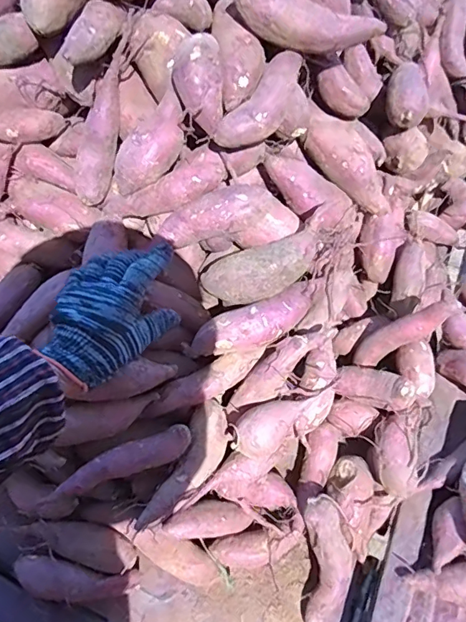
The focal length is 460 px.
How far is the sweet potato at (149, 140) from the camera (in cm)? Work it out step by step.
Edges: (182, 113), (117, 190)
True size ~ 11.8 cm
Size in the image = sqrt((182 - 117)**2 + (190 - 113)**2) = 101 px
Depth = focal length * true size / size in the image = 460 * 11.8 / 101 = 53.7 cm
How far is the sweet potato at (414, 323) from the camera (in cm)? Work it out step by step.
Edges: (352, 362), (457, 301)
True size ~ 15.5 cm
Size in the image = sqrt((457 - 352)**2 + (362 - 301)**2) = 121 px
Depth = focal length * true size / size in the image = 460 * 15.5 / 121 = 58.9 cm
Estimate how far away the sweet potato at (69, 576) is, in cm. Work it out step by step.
Edges: (14, 565), (138, 585)
True size ~ 14.3 cm
Size in the image = sqrt((138 - 14)**2 + (585 - 565)**2) = 126 px
Depth = focal length * true size / size in the image = 460 * 14.3 / 126 = 52.2 cm
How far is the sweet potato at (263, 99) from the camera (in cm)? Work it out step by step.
Edges: (301, 56), (225, 148)
True size ~ 13.6 cm
Size in the image = sqrt((301 - 225)**2 + (148 - 56)**2) = 119 px
Depth = focal length * true size / size in the image = 460 * 13.6 / 119 = 52.6 cm
